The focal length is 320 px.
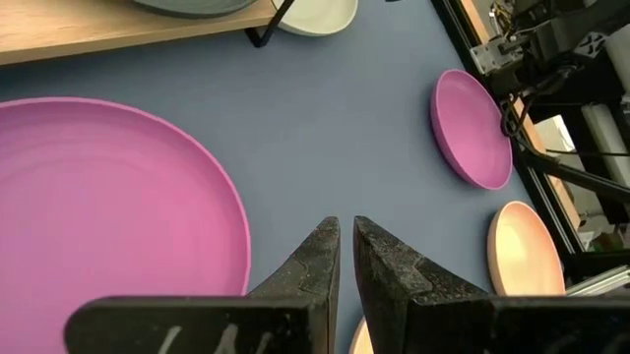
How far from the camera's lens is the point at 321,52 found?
0.368 meters

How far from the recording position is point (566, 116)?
2.599 ft

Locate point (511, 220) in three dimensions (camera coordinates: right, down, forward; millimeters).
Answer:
(306, 65, 501)

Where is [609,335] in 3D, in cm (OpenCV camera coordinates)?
(3.3, 1.8, 3.6)

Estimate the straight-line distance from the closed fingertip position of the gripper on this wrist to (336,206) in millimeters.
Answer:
210

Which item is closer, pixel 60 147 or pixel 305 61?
pixel 60 147

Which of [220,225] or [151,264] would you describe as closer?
[151,264]

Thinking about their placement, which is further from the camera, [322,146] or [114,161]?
[322,146]

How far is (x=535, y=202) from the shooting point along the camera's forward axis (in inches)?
22.99

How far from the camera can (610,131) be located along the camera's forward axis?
2.537ft

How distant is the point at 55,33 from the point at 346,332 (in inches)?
11.95

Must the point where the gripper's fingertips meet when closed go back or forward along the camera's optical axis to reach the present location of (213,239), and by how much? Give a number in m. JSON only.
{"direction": "forward", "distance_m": 0.126}

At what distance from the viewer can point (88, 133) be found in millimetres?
205

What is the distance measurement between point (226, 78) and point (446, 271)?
0.272 meters

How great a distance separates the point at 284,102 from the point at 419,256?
0.267 metres

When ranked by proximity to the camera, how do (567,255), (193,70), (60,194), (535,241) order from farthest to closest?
(567,255) > (535,241) > (193,70) > (60,194)

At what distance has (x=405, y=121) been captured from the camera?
42.2cm

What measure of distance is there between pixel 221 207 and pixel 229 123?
0.264 feet

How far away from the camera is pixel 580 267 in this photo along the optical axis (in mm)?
581

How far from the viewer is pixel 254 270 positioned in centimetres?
25.5

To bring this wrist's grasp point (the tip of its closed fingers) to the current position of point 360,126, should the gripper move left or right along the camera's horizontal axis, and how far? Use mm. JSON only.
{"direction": "right", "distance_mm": 40}

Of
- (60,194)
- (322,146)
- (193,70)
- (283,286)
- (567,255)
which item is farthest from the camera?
(567,255)

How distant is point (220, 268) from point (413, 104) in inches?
13.41

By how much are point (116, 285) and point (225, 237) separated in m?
0.074

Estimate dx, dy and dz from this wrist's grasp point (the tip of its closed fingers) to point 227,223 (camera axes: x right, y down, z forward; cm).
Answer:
(-7.7, 1.4, 12.9)

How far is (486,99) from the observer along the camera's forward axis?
1.766 ft

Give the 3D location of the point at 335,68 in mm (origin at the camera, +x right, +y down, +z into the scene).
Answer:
(20, -131, 373)
